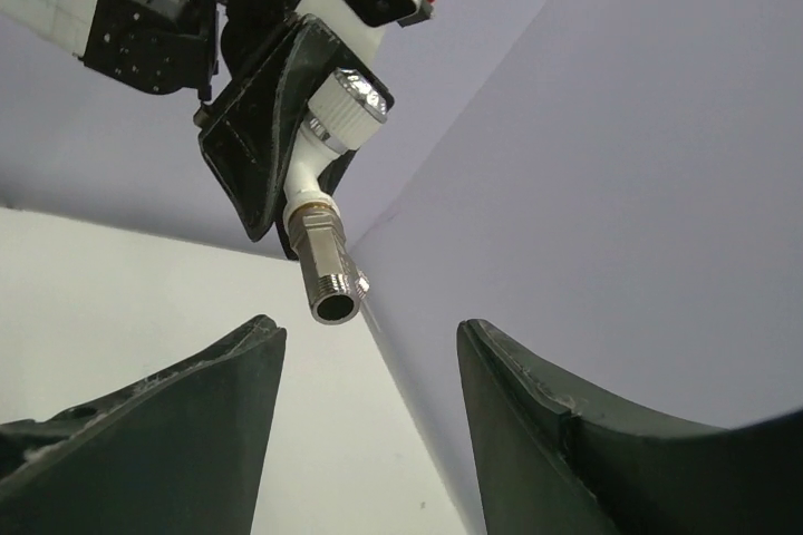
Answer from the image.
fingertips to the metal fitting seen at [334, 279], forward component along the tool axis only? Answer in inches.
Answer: 1.3 inches.
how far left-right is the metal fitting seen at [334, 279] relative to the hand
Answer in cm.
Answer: Left: 1.4 centimeters.
